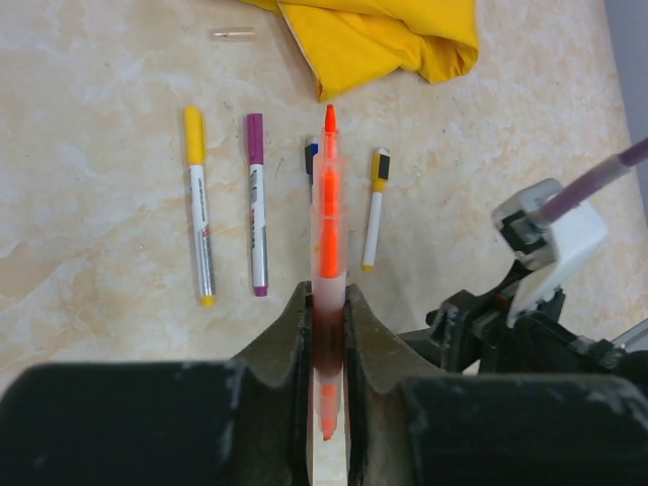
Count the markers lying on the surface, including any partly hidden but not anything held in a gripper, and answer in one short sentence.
There are four markers lying on the surface.

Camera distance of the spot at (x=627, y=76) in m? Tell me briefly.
Somewhere near 0.61 metres.

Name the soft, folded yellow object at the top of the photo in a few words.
a yellow cloth

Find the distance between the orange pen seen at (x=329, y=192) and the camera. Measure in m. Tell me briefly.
About 0.09 metres from the camera.

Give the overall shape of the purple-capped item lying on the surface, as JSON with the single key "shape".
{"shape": "cylinder"}

